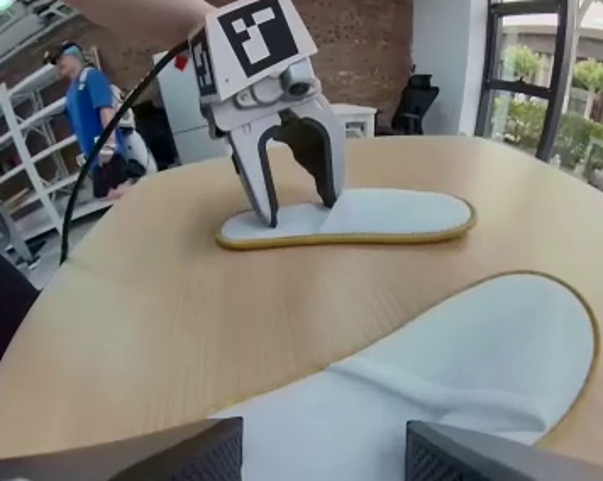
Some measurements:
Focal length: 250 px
true distance the point at [287, 459] to the point at [432, 158]:
21.4 inches.
3D dist the point at [363, 75] to the point at [156, 265]:
149.8 inches.
range to the point at [287, 459]:
3.1 inches.
the point at [520, 95] depth from viewpoint:
76.8 inches.
the point at [432, 158] z-depth:
18.7 inches.
